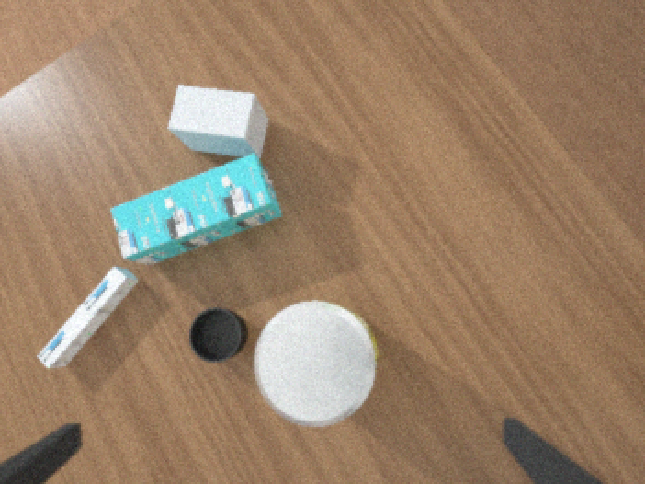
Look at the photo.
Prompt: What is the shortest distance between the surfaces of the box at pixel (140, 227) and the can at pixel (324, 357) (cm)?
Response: ~9.1 centimetres

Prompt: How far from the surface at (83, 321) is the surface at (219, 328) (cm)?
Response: ~11.9 centimetres

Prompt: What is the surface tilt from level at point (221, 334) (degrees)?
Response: ~0°

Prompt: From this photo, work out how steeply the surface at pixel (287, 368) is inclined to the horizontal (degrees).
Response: ~0°

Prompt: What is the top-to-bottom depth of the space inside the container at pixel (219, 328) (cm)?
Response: ~2.1 centimetres

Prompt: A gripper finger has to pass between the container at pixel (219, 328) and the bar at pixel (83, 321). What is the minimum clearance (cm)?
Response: ~7.6 centimetres

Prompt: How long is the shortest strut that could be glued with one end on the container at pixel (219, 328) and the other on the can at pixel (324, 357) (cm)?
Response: ~3.8 centimetres

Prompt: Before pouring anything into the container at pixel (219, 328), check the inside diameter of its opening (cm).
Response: ~4.2 centimetres

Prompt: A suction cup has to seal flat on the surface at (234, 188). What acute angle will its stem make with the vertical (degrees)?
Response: ~0°

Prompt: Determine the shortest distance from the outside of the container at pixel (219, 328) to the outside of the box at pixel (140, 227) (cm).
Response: ~6.1 centimetres

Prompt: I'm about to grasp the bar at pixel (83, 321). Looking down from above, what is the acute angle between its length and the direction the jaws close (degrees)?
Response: ~49°

